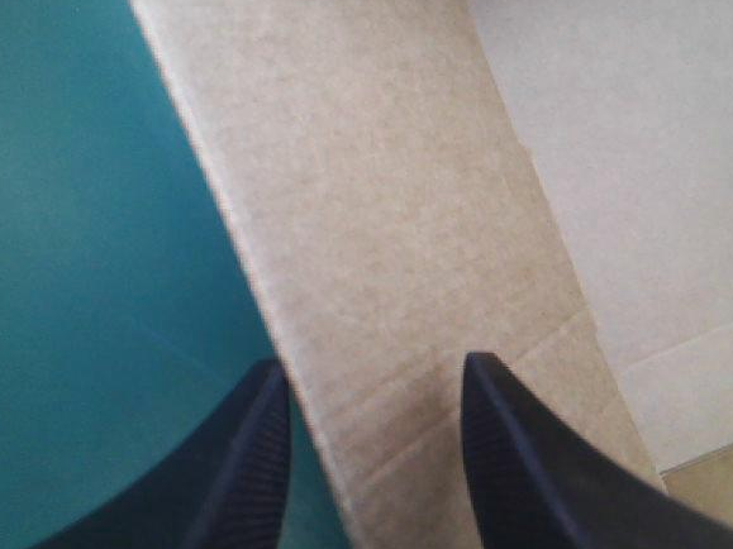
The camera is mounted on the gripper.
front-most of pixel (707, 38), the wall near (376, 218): The wall near (376, 218).
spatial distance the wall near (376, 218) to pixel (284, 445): 5 centimetres.
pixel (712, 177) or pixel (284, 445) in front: Pixel (284, 445).
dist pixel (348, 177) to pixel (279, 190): 2 centimetres.
